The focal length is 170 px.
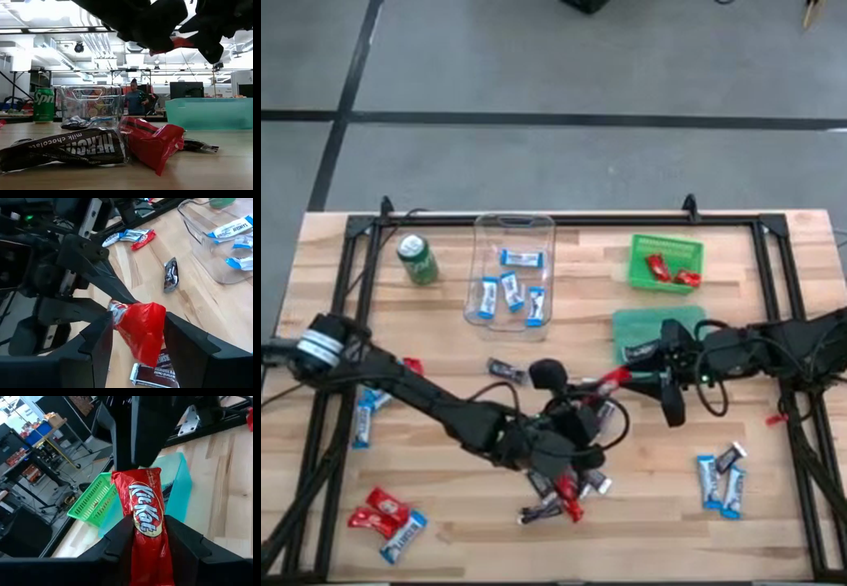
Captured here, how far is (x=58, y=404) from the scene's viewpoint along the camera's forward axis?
15.253ft

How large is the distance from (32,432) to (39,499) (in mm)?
1308

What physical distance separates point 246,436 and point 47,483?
186.45 inches

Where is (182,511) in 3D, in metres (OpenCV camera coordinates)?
(0.092, 0.034, 0.277)

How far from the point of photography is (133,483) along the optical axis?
109mm

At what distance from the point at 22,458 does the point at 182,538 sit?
3.50 meters

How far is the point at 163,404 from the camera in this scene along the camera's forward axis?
10.2cm

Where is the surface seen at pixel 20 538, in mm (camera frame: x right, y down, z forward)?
(-1219, 545, 2001)

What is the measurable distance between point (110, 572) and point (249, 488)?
283 mm

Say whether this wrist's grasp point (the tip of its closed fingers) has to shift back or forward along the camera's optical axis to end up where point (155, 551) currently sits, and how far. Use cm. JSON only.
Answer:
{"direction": "back", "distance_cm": 2.2}

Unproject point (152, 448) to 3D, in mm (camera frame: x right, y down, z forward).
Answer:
(15, -26, 102)

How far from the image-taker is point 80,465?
4161 mm

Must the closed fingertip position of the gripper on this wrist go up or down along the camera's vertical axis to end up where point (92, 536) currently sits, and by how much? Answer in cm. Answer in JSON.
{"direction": "down", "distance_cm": 8.9}

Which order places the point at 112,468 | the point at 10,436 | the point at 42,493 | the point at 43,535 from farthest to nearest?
the point at 42,493 > the point at 10,436 > the point at 43,535 > the point at 112,468

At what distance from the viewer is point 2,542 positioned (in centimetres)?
191.9

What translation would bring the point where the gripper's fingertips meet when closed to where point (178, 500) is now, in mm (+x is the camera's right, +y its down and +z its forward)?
(67, -5, 157)

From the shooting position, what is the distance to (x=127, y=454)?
14.0 centimetres

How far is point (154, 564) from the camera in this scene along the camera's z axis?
87mm

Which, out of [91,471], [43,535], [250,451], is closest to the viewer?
[250,451]

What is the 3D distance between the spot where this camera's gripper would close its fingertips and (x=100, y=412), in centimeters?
11.5

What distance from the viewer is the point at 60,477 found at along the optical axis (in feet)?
13.04

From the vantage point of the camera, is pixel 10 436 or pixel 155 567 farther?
pixel 10 436

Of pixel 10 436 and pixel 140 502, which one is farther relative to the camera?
pixel 10 436

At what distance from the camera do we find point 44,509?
3.42 meters

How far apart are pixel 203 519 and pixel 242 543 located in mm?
66

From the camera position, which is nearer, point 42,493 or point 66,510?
point 66,510

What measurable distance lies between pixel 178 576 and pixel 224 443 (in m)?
0.36
